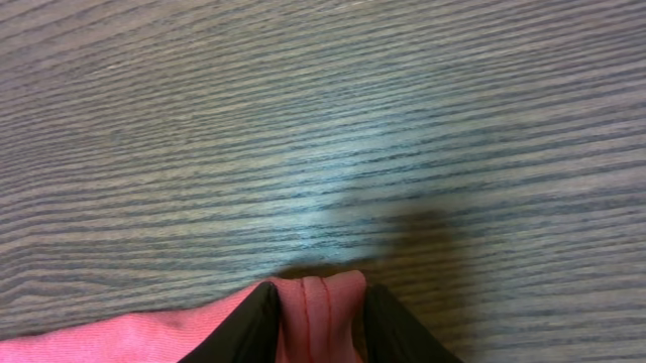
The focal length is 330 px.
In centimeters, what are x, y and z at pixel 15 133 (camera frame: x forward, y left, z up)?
(14.2, 13.3, 2.0)

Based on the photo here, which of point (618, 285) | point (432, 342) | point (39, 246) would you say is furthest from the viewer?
point (39, 246)

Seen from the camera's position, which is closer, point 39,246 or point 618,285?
point 618,285

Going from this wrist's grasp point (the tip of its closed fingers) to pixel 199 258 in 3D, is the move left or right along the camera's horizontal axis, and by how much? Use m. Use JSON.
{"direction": "left", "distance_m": 0.044}

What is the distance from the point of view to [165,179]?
127 mm

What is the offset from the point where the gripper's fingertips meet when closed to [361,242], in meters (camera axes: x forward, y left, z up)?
(0.016, -0.014, 0.014)

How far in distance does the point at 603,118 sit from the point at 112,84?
182 millimetres

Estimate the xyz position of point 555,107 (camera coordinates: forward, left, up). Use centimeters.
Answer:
(10.7, -7.8, 2.4)

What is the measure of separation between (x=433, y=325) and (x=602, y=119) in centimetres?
8.5

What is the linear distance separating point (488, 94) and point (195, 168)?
0.357ft

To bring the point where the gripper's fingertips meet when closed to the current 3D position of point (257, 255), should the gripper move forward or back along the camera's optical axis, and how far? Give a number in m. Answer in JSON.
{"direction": "forward", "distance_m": 0.022}

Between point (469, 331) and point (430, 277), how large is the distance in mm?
20

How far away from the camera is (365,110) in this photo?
4.62 inches

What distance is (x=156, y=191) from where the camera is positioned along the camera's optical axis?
12.6cm

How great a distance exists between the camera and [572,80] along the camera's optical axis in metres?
0.107

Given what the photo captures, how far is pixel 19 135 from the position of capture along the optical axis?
141 mm

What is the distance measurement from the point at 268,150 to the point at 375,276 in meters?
0.058

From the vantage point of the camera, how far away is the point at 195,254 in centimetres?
12.0

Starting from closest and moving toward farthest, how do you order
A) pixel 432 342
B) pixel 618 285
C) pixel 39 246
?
pixel 432 342 → pixel 618 285 → pixel 39 246

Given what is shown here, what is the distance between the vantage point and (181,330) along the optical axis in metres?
0.115

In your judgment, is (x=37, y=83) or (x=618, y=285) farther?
(x=37, y=83)

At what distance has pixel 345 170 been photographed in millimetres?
116

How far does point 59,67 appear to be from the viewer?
0.143 meters

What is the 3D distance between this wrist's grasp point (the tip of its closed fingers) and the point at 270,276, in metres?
0.026

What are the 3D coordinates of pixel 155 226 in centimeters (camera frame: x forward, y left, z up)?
(12.5, 6.3, -1.8)

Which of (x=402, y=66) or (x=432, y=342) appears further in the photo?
(x=402, y=66)

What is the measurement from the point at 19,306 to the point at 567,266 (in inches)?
7.87
